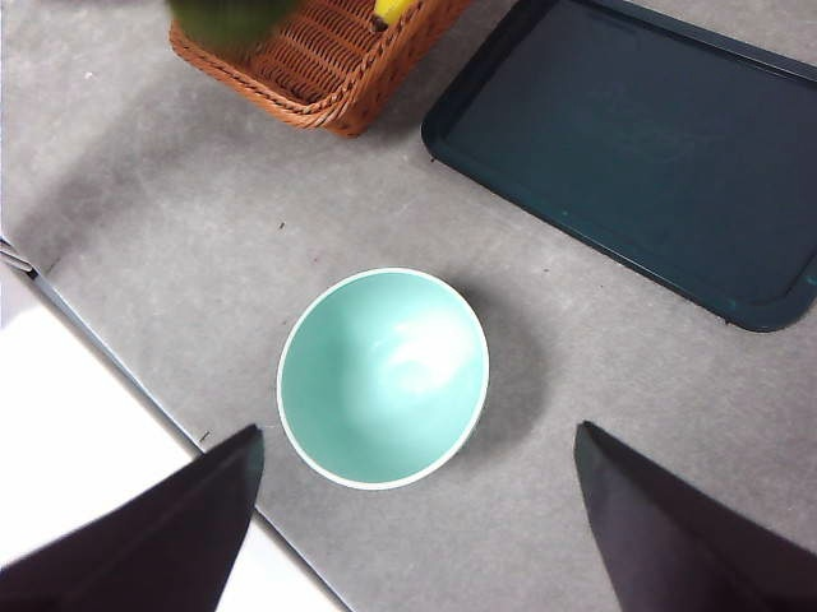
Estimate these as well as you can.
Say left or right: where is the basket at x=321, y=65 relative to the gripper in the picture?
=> left
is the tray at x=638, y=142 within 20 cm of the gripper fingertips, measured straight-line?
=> nope
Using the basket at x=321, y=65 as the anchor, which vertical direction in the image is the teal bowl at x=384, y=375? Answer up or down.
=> down
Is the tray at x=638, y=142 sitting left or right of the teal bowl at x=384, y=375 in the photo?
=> right
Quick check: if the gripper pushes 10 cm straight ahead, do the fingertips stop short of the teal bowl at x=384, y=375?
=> yep
